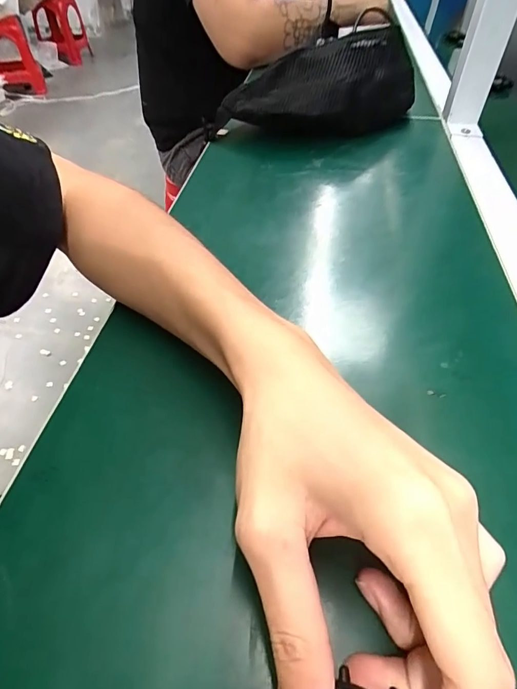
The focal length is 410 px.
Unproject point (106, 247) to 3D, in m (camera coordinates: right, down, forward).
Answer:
(-0.103, -0.065, 0.276)

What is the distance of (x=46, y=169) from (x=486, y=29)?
1.532 ft

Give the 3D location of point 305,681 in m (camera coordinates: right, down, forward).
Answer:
(0.015, 0.107, 0.129)

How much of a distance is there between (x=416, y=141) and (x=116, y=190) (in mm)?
397

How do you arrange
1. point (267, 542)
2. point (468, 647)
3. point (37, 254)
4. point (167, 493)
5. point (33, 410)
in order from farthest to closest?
point (33, 410), point (37, 254), point (167, 493), point (267, 542), point (468, 647)

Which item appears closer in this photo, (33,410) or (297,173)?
(297,173)

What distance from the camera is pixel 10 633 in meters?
0.17

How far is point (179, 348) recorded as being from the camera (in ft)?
0.87

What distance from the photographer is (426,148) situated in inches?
20.59

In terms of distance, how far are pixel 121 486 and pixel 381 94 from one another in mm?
515

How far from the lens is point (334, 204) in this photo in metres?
0.56

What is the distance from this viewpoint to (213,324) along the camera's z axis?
0.21 metres

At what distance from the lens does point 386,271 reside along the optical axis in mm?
701

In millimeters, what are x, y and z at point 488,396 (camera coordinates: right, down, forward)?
(138, 31, 246)

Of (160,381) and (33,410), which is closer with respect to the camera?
(160,381)

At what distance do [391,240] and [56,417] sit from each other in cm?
55.7

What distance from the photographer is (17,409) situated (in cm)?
115.7

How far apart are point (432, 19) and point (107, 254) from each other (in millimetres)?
2768

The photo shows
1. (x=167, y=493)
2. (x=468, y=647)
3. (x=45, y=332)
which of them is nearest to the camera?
(x=468, y=647)

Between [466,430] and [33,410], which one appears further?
[33,410]

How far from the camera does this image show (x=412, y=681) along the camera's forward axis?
0.476 feet

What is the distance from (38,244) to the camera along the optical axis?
0.29 metres

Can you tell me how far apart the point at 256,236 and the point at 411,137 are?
11.57 inches
